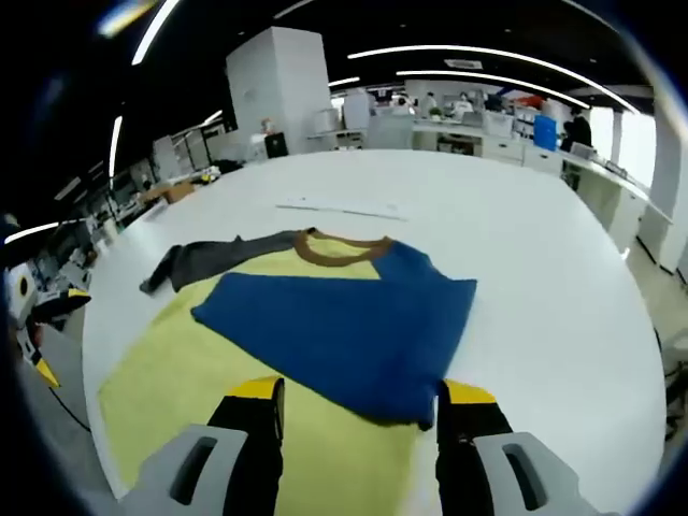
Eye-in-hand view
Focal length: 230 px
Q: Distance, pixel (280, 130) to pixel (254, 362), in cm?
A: 294.4 centimeters
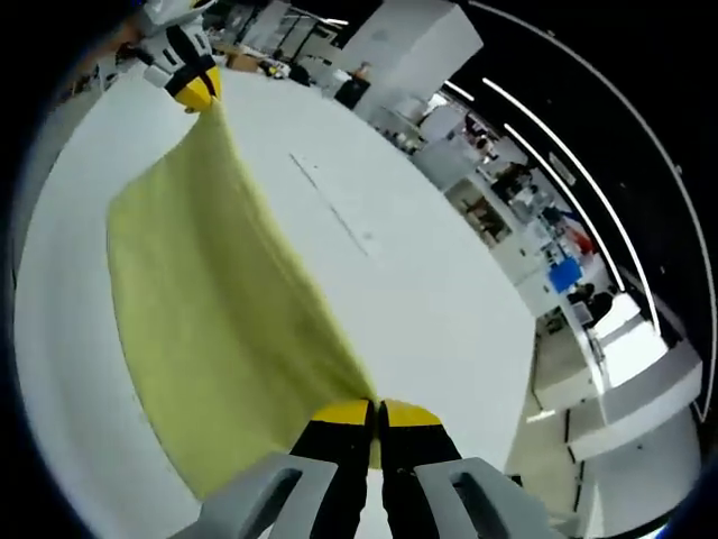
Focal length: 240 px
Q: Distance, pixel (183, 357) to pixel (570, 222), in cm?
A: 670.7 centimeters
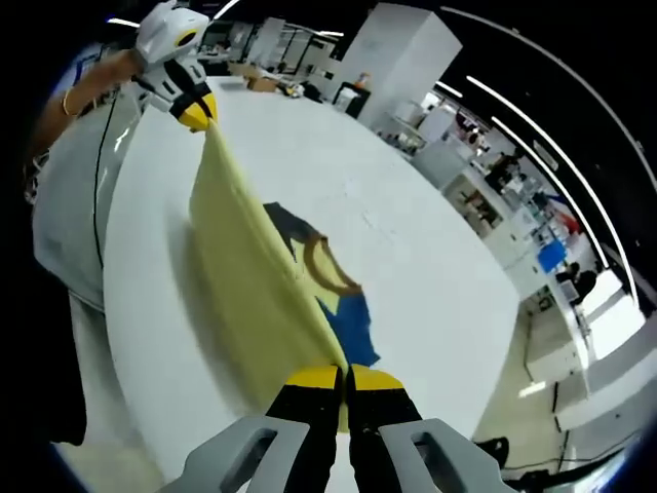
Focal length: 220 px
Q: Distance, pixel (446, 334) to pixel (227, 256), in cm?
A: 43.2 centimeters
